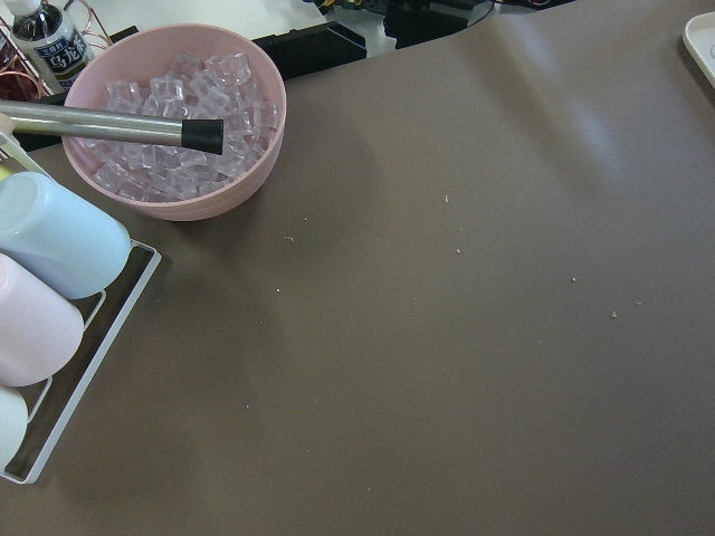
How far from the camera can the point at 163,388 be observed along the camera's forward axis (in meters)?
0.47

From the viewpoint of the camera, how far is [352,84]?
0.59 m

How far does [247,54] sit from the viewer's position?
0.51 metres

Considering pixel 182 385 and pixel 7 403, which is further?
pixel 182 385

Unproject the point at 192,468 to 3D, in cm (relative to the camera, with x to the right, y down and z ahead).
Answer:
(-14.1, 16.8, 44.2)

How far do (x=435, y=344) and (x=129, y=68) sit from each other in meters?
0.40

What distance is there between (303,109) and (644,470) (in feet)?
1.59

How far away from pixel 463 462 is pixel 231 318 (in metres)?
0.24

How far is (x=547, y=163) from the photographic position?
0.55m

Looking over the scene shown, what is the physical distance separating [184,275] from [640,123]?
0.51 meters

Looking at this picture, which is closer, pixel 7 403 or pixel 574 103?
pixel 7 403

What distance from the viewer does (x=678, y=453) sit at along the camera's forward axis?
44.6 cm

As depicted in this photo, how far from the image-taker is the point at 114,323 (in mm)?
480

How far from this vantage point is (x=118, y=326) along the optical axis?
486 millimetres

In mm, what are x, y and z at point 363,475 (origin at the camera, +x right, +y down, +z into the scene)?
(5, 173, 440)

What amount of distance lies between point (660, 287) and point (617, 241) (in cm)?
5.9

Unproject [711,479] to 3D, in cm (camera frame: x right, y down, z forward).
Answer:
(30.0, 17.7, 43.8)

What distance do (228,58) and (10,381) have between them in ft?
1.13

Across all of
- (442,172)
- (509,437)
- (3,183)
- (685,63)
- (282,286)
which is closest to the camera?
(3,183)

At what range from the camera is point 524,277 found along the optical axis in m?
0.51

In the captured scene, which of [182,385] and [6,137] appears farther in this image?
[182,385]

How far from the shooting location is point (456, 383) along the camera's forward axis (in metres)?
0.47

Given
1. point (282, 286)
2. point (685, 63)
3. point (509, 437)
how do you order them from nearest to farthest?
point (509, 437), point (282, 286), point (685, 63)
